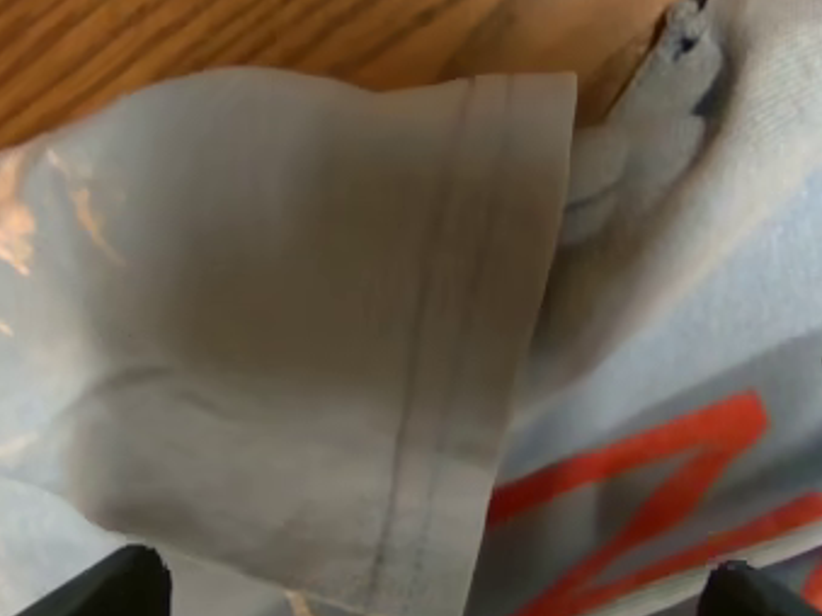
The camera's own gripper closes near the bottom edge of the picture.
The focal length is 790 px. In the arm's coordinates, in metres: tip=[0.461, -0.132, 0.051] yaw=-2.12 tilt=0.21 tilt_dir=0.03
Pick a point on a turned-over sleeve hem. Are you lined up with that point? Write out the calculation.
Turned-over sleeve hem: pixel (425, 355)
Spot straight below the gripper: (462, 453)
Error right in the picture ≈ -0.006 m
Error up in the picture ≈ 0.016 m
Picture right, in the arm's axes = (cos(yaw), sin(yaw)) = (cos(-2.12), sin(-2.12)) = (-0.522, -0.853)
Picture up, in the arm's axes = (-sin(yaw), cos(yaw)) = (0.853, -0.522)
Move = error right × picture right + error up × picture up = -0.006 × (-0.522, -0.853) + 0.016 × (0.853, -0.522) = (0.017, -0.003) m
Target = tip + move = (0.461, -0.132) + (0.017, -0.003) = (0.478, -0.135) m
Length of the move = √(0.017² + (-0.003)²) = 0.017 m
Lined up (within 0.02 m)? 0.017 < 0.02, so yes
